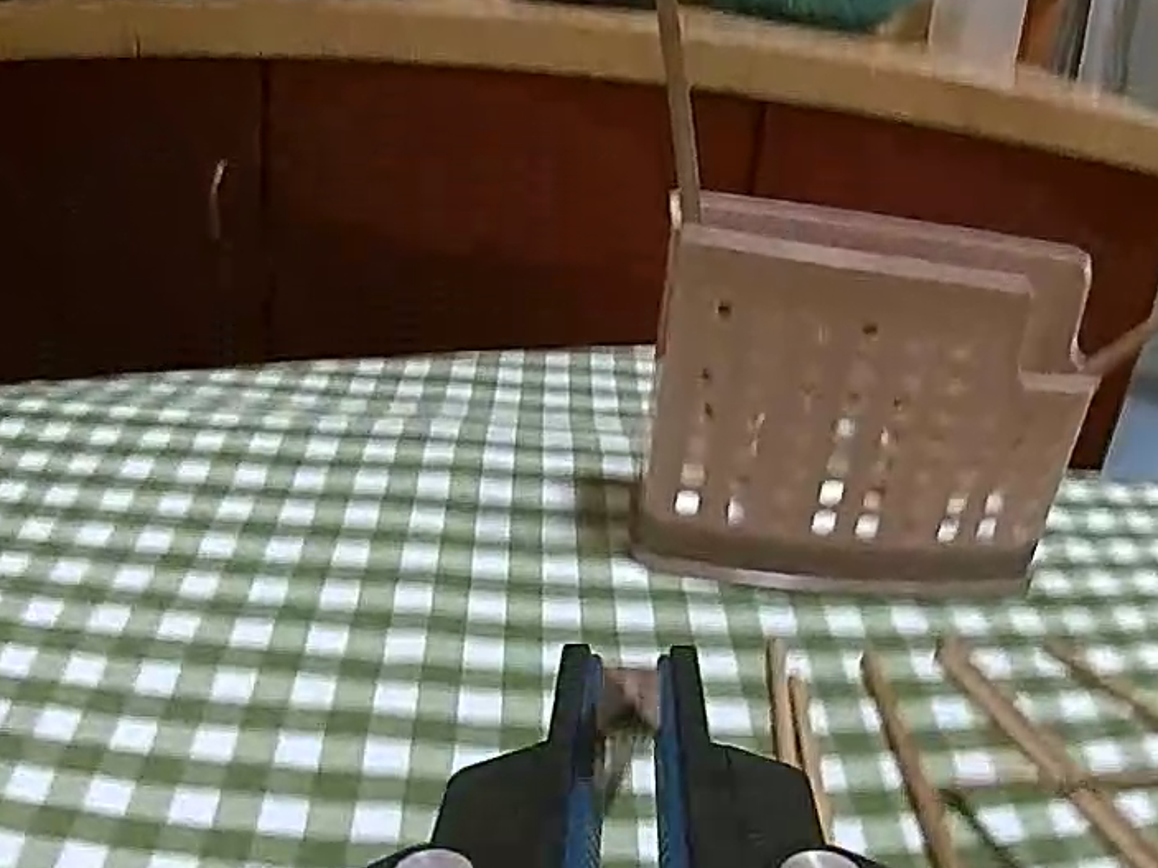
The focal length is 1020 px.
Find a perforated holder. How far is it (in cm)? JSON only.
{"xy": [855, 422], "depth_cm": 38.9}
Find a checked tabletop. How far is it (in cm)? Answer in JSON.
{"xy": [139, 554], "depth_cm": 38.4}
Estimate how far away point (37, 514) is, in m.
0.396
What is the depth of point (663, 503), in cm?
41.2
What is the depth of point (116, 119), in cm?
68.9
